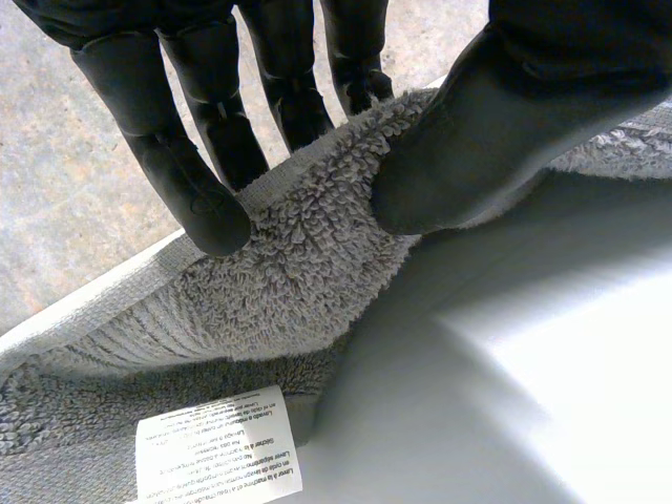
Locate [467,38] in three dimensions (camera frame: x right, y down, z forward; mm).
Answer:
(241, -401, 755)

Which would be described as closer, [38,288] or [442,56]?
[38,288]

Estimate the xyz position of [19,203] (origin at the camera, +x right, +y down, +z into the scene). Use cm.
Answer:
(-44.4, -7.3, 57.1)

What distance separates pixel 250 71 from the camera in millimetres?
636

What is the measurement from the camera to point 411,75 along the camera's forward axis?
73.2 centimetres

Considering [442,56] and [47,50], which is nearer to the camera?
[47,50]

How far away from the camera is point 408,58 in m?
0.72

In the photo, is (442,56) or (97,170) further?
(442,56)

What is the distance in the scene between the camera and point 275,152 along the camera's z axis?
2.244ft

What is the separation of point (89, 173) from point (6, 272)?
0.18 metres

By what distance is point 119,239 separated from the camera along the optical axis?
24.77 inches

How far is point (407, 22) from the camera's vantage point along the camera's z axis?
0.70 meters

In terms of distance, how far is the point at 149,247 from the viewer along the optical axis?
0.65 meters

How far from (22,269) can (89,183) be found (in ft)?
0.52

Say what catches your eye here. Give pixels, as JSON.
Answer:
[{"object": "white care label", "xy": [214, 445]}]

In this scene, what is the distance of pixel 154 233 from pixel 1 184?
0.666 ft

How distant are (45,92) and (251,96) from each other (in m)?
0.28

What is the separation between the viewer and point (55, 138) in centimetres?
56.7
